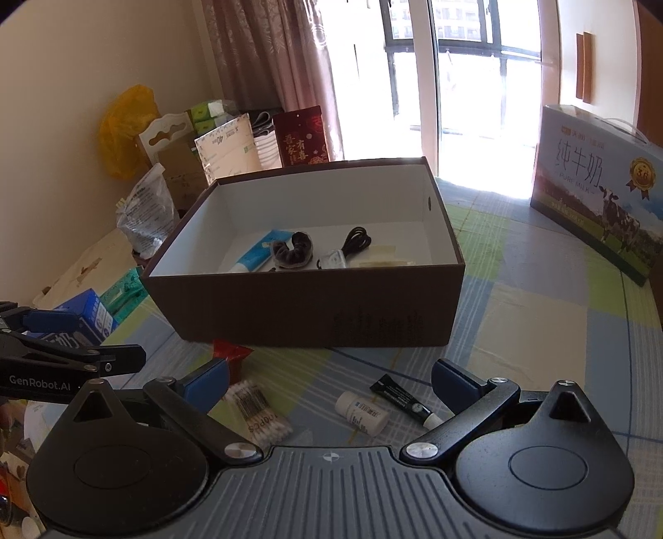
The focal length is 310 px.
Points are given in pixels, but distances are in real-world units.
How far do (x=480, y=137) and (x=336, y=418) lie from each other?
64.31 inches

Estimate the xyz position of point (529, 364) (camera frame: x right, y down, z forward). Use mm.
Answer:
(220, 84, 284)

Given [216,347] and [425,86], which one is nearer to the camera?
[216,347]

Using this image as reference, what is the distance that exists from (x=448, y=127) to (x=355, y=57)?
0.63 metres

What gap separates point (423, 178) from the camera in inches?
16.86

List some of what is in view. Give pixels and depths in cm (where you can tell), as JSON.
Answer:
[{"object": "small white bottle", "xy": [363, 413], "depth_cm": 26.4}, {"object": "blue-green milk carton box", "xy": [601, 191]}, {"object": "black tube", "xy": [404, 400], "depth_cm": 28.1}, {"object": "brown box", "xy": [315, 315], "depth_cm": 31.1}]

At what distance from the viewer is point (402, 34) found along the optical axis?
115.8 cm

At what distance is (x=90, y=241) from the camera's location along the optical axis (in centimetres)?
132.6

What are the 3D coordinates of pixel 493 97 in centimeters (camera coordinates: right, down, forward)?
(83.1, -96.5, 119.8)

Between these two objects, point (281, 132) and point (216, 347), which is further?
point (281, 132)

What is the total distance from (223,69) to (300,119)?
4.966 ft

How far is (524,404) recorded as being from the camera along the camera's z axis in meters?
0.08

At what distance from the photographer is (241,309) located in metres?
0.32

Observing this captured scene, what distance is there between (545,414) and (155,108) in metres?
1.79

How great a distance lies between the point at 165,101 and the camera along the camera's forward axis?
1.42 m

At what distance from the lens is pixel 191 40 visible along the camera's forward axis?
137.0 cm

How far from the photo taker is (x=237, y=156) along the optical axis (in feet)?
4.19

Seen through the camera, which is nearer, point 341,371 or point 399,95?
point 341,371
